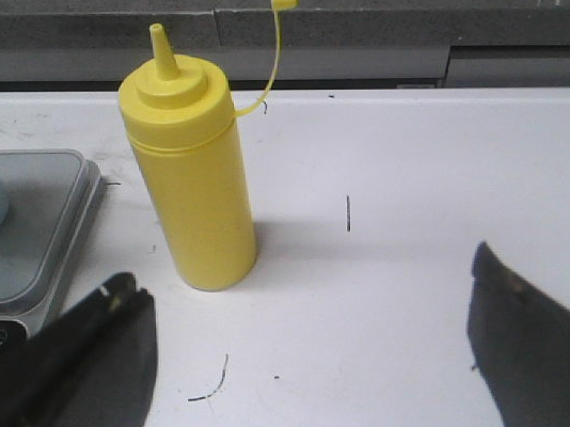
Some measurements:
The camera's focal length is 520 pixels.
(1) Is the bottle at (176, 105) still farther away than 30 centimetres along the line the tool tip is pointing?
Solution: No.
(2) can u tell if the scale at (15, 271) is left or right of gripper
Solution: Confirmed: left.
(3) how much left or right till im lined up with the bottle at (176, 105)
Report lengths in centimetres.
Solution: Maybe 6.8 centimetres to the left.
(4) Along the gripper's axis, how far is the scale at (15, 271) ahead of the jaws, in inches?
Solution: Around 8.4 inches to go.
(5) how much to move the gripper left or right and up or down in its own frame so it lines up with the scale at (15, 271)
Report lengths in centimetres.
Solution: The gripper should go 19.7 centimetres to the left and 12.6 centimetres down.
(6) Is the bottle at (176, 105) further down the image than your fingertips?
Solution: No.
